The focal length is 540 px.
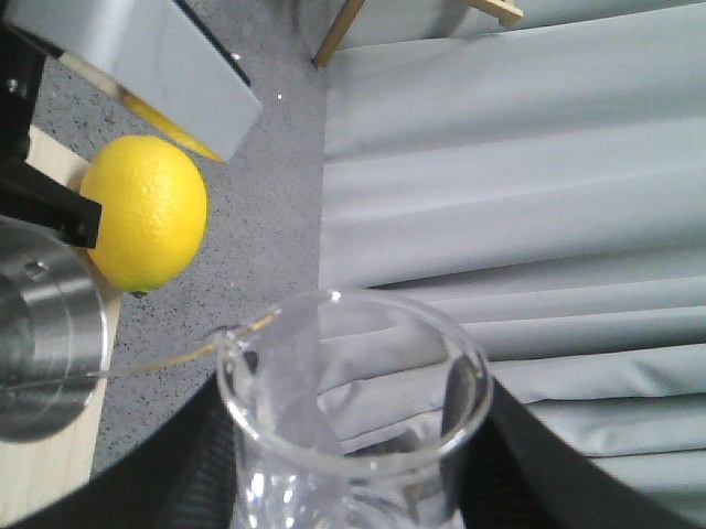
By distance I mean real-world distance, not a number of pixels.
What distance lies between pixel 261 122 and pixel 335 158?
199mm

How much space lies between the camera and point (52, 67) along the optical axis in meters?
0.315

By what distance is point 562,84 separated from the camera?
660 millimetres

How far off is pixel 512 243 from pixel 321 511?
55.5cm

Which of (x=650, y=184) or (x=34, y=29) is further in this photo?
(x=650, y=184)

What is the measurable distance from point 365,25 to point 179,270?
0.613 m

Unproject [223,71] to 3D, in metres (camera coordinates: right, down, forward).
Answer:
(-0.034, -0.047, 0.139)

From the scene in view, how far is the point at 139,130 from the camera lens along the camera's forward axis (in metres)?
0.379

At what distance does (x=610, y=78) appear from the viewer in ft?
2.113

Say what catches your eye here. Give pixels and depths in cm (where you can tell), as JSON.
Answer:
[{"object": "yellow lemon", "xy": [145, 216], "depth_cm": 27.0}, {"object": "small clear glass beaker", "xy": [353, 420]}]

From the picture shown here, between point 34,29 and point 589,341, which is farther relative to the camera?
point 589,341

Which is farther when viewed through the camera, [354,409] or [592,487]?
[354,409]

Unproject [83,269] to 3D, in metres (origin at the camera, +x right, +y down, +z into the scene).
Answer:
(-0.108, 0.007, 0.215)

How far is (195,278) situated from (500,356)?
333mm

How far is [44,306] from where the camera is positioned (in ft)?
0.665

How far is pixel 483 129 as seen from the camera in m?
0.700

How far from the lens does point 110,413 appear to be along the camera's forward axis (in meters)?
0.330

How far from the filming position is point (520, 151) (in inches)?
27.06
